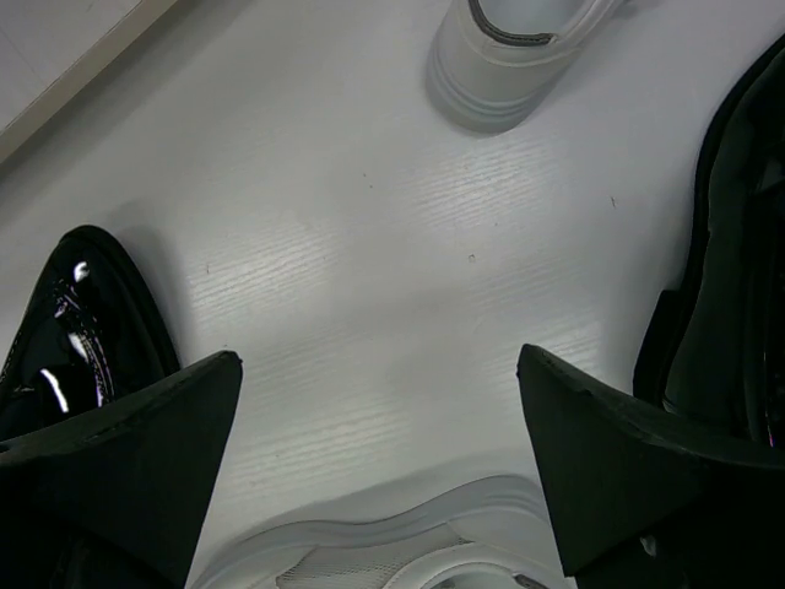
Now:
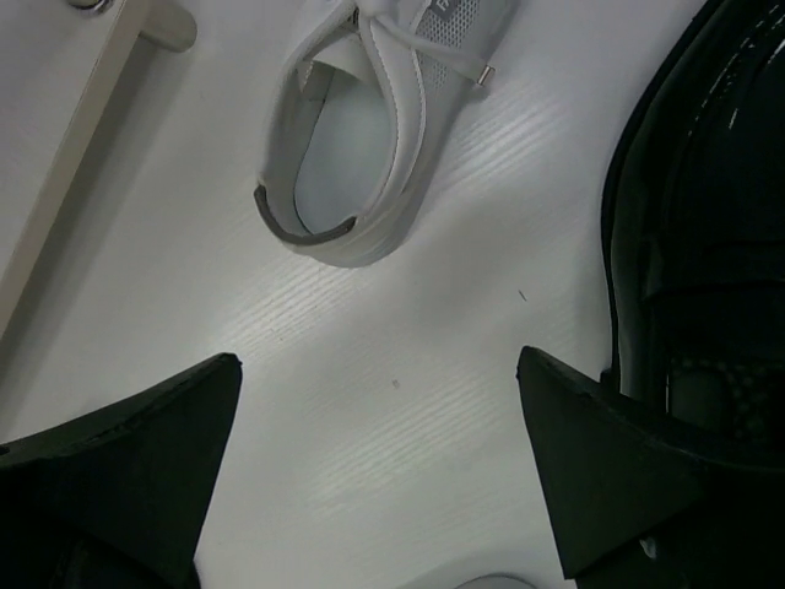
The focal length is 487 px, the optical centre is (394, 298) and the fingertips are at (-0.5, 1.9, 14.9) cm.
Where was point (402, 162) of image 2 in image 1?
[597, 9]
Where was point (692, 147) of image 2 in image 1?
out of view
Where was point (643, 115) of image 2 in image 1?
[764, 67]
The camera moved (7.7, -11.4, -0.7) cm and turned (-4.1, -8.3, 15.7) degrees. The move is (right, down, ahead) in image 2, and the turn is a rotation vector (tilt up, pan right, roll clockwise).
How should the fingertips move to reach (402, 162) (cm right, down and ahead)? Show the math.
In image 1: (597, 9)
Lens distortion: small
With the camera's turn undone = (597, 9) rotated by (4.1, 8.3, -15.7) degrees = (594, -122)
Shift in y = -122 - 162 = -284 px
Pixels from centre = -122 - 298 = -420 px
Depth = (focal length × move down - pixels from centre × move ahead) / shift = (487 × (-11.4) - (-420) × (-0.7)) / (-284) = (-5551.8 - 294) / (-284) = -5845.8 / (-284) = 20.6 cm
Right of the camera = (x - centre x) × depth / focal length = (402 - 394) × 20.6 / 487 = 0.3 cm
Down from the camera = (y - centre y) × depth / focal length = (162 - 298) × 20.6 / 487 = -5.8 cm
Offset = (right, down, depth) - fingertips = (0.3, -5.8, 20.6) - (-0.5, 1.9, 14.9) = (0.8, -7.7, 5.7) cm
If I closed now, would that point be between the fingertips? no
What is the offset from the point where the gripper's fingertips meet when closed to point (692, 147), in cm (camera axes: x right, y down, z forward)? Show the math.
In image 1: out of view, so can't triangulate
Estimated depth ≈ 19.8 cm
Right of the camera ≈ 12.3 cm
Down from the camera ≈ -6.2 cm
Offset = (right, down, depth) - fingertips = (12.3, -6.2, 19.8) - (-0.5, 1.9, 14.9) = (12.8, -8.1, 4.9) cm
If I closed now, would that point be between the fingertips? no
